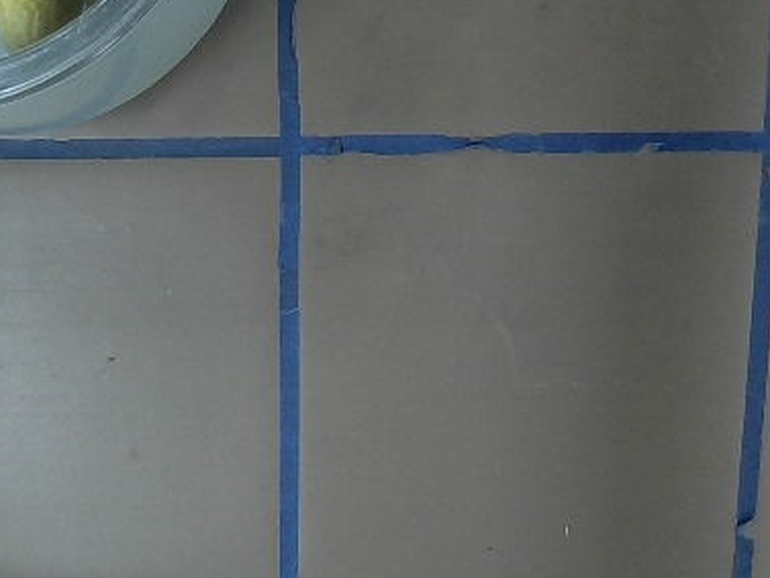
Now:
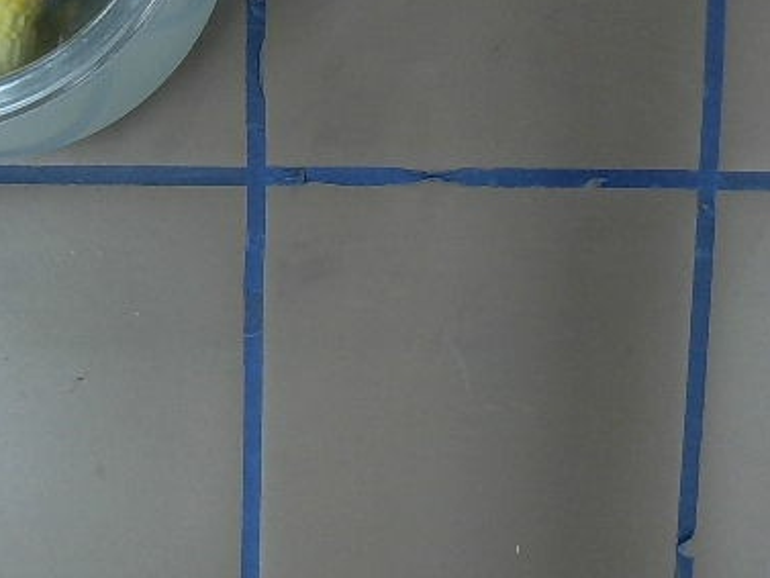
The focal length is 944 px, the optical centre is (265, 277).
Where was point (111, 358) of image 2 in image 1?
[143, 337]
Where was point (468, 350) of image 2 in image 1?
[515, 325]
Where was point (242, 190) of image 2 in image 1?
[275, 162]
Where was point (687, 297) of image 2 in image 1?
[749, 267]
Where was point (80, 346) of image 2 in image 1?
[111, 325]
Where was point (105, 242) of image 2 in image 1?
[134, 218]
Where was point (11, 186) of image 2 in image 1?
[36, 162]
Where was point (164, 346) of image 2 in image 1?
[197, 324]
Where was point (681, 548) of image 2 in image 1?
[741, 530]
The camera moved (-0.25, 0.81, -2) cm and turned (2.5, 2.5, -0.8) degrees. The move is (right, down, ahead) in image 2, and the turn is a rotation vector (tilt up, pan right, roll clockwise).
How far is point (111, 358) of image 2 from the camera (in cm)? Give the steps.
In image 1: (143, 337)
Lens distortion: small
Corrected for the turn = (143, 337) rotated by (-2.5, -2.5, 0.8) degrees = (99, 377)
Shift in y = 377 − 358 = 19 px
Pixels from centre = 377 − 277 = 100 px
Depth = (focal length × move down − pixels from centre × move ahead) ÷ shift = (944 × 0.81 − 100 × (-2)) ÷ 19 = (764.64 − (-200)) ÷ 19 = 964.64 ÷ 19 = 50.8 cm
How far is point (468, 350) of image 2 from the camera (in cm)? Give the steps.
In image 1: (515, 325)
Lens distortion: small
Corrected for the turn = (515, 325) rotated by (-2.5, -2.5, 0.8) degrees = (471, 369)
Shift in y = 369 − 350 = 19 px
Pixels from centre = 369 − 277 = 92 px
Depth = (focal length × move down − pixels from centre × move ahead) ÷ shift = (944 × 0.81 − 92 × (-2)) ÷ 19 = (764.64 − (-184)) ÷ 19 = 948.64 ÷ 19 = 49.9 cm
